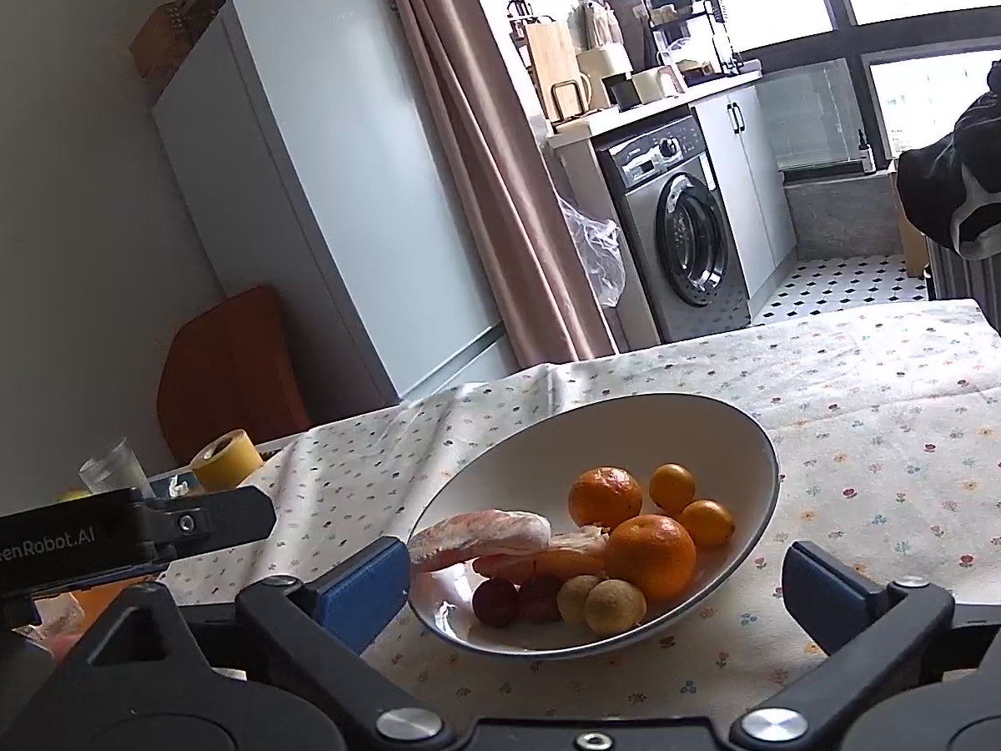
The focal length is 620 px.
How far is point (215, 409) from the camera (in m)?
1.146
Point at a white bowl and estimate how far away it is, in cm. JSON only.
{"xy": [526, 472], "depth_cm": 39.0}
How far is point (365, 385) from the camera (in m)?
1.146
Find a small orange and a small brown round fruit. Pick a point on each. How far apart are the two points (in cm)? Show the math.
Small orange: pixel (651, 551), depth ≈ 26.6 cm
Small brown round fruit: pixel (615, 604), depth ≈ 24.5 cm
Gap in the image plane ≈ 2.4 cm
Depth gap = 26.6 - 24.5 = 2.1 cm
Distance = sqrt(gap in the image plane^2 + depth gap^2) = sqrt(2.4^2 + 2.1^2) = 3.2 cm
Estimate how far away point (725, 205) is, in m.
2.145
